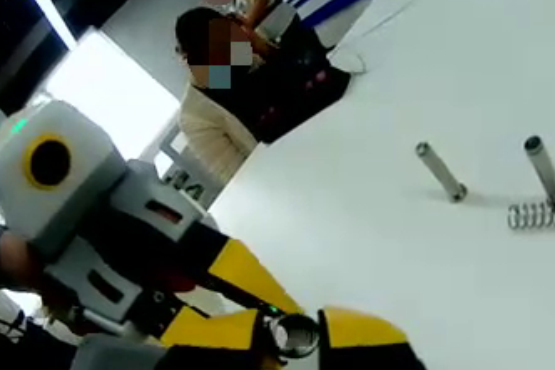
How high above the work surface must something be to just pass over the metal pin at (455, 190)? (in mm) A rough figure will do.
approx. 57 millimetres
